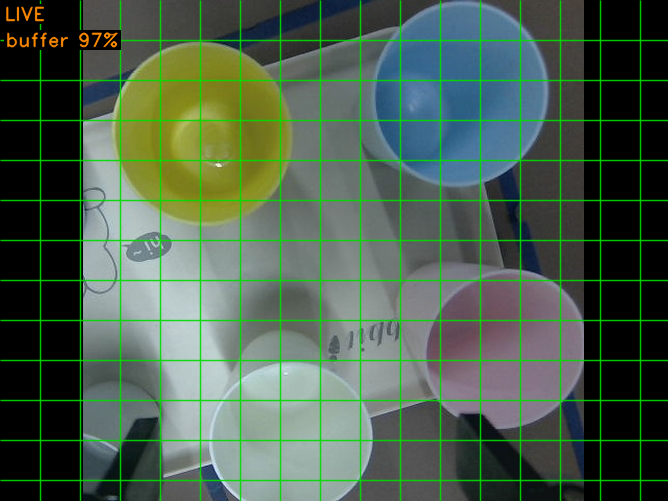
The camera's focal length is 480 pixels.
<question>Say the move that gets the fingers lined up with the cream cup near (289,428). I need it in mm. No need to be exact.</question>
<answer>Left 1 millimeter and down 66 millimeters</answer>
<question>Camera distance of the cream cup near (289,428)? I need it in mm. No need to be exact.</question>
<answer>298 millimeters</answer>
